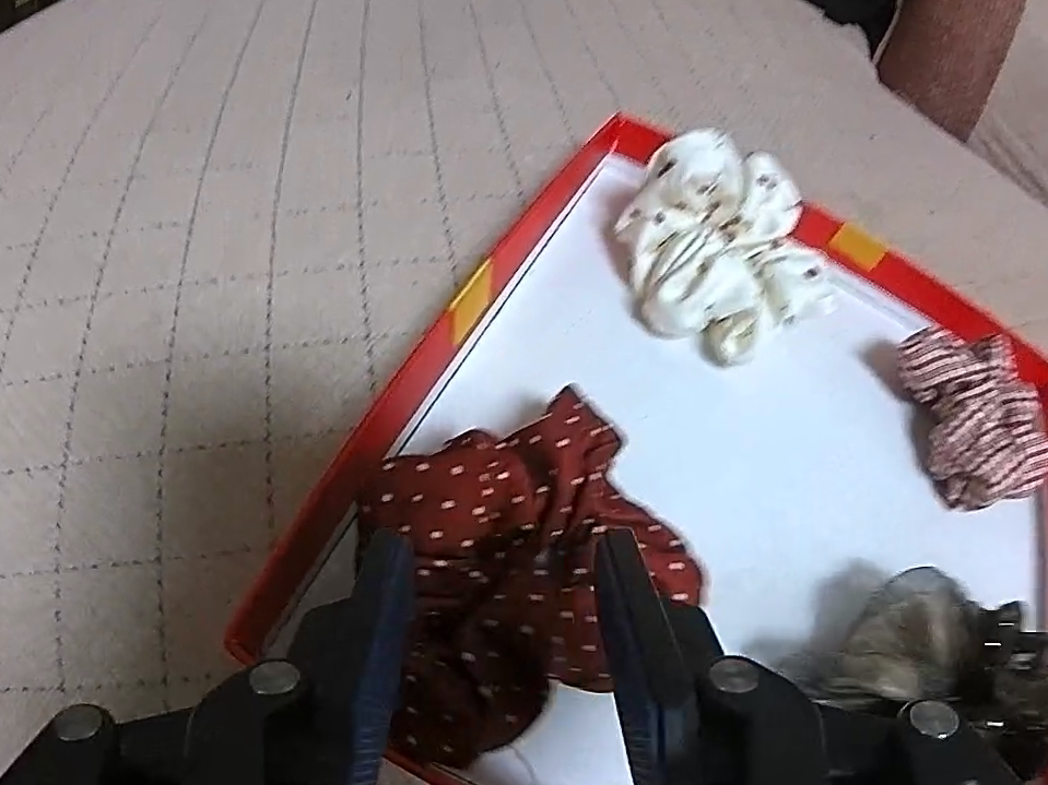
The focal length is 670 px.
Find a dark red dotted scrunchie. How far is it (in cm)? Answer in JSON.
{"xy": [513, 531], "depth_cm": 15.6}
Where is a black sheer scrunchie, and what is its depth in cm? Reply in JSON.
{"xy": [928, 645], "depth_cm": 15.1}
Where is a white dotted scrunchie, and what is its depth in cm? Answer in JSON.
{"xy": [715, 247], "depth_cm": 22.9}
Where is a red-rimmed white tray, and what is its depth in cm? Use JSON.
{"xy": [775, 454], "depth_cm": 21.7}
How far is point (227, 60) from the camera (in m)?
0.32
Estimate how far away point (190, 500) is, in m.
0.18
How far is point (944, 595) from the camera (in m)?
0.16
